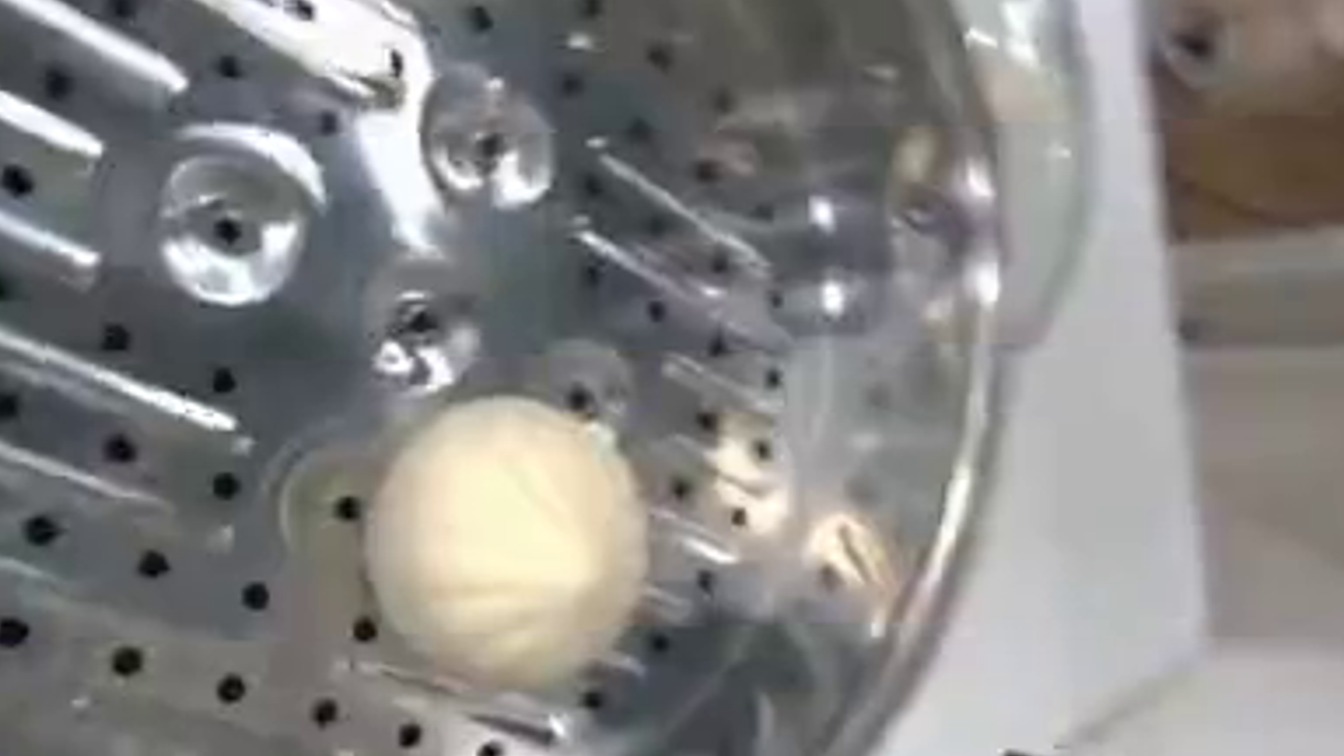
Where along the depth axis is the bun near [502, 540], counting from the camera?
approx. 27.1 cm
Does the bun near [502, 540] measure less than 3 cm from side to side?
no
